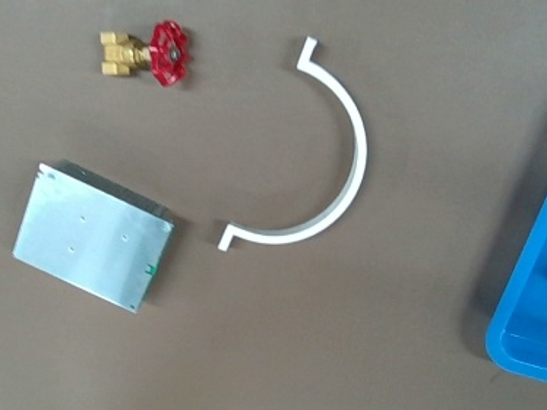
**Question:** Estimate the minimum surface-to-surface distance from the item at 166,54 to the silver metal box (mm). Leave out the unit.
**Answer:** 87

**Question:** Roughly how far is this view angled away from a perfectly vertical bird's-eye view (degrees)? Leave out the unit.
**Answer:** 15

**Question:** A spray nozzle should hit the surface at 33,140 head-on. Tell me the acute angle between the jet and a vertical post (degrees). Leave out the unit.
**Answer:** 0

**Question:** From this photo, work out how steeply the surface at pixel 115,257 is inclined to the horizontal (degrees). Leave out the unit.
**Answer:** 1

